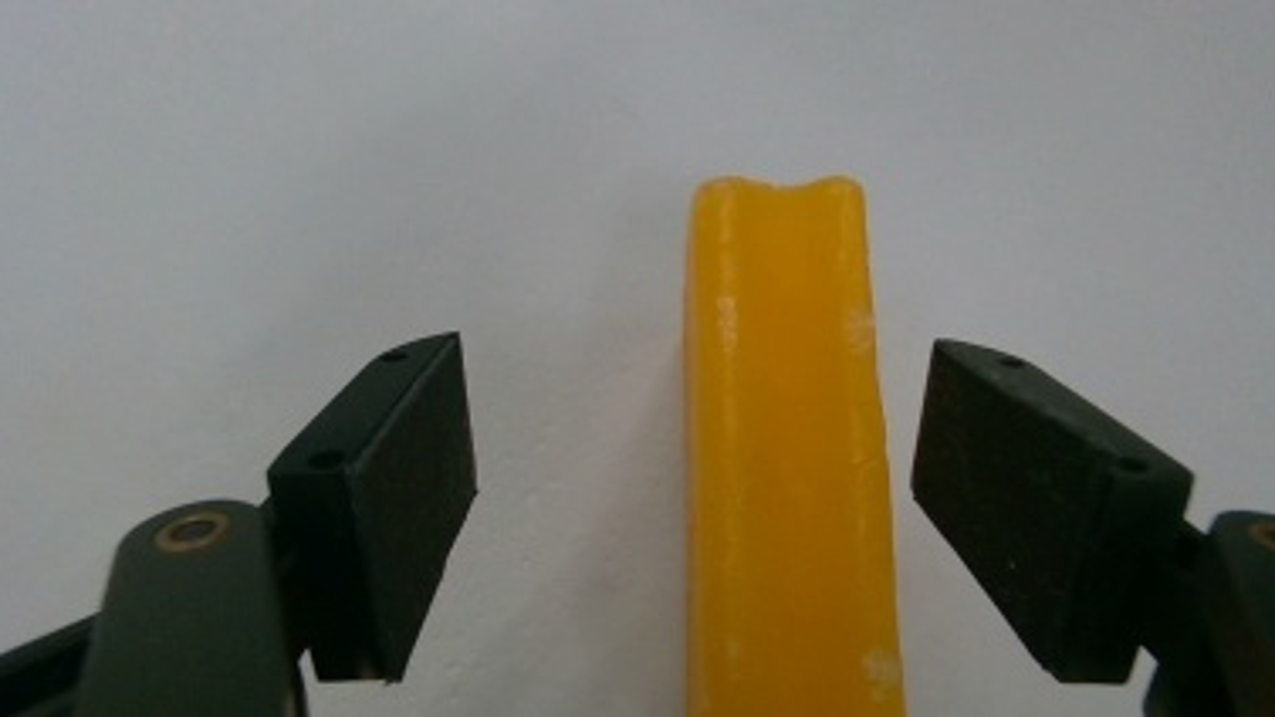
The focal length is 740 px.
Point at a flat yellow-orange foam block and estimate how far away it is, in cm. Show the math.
Pixel: (793, 509)
Endpoints: (689, 499), (889, 490)
Apparent size = √((889 - 689)² + (499 - 490)²) = 200 px
Actual size ≈ 3.1 cm
Depth = focal length · actual size / apparent size = 740 · 3.1 / 200 = 11.5 cm
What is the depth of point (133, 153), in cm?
20.4
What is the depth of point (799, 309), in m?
0.124
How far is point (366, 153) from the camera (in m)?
0.204
